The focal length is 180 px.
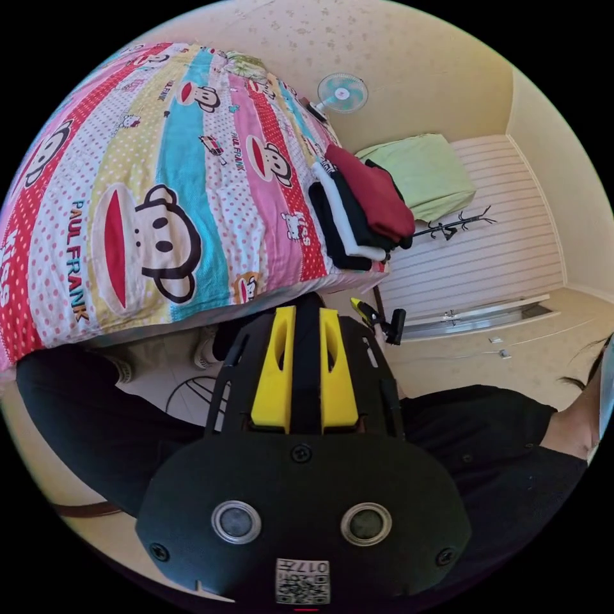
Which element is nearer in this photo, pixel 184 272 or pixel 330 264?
pixel 184 272

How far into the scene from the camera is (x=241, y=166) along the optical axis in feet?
1.171

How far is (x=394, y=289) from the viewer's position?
2.509 metres

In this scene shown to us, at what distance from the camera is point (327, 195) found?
0.530 metres

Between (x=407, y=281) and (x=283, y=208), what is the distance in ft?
7.919

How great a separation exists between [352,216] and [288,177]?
0.255 meters

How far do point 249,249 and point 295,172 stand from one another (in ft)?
1.415

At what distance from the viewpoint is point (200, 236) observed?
250mm

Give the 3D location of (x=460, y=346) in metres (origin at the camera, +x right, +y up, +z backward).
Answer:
(1.211, -0.276, -1.142)

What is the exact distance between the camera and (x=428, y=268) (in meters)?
2.107

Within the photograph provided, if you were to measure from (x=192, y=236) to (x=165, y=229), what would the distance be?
4.8 centimetres

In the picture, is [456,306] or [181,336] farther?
[456,306]

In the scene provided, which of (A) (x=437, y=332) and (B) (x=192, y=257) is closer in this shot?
(B) (x=192, y=257)

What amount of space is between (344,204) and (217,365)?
0.867 metres

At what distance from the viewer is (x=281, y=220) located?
41.6cm

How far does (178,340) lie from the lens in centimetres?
68.4

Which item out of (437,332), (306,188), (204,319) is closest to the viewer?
(204,319)

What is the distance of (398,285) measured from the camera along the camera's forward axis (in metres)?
2.450

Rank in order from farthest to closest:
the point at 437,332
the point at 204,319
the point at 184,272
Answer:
the point at 437,332, the point at 204,319, the point at 184,272

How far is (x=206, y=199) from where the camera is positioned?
0.903 ft

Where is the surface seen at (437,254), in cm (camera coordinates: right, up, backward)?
(168.7, 77.9, -196.2)

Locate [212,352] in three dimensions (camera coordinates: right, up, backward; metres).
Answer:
(-0.428, -0.172, -0.698)

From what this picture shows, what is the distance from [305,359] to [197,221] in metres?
0.385
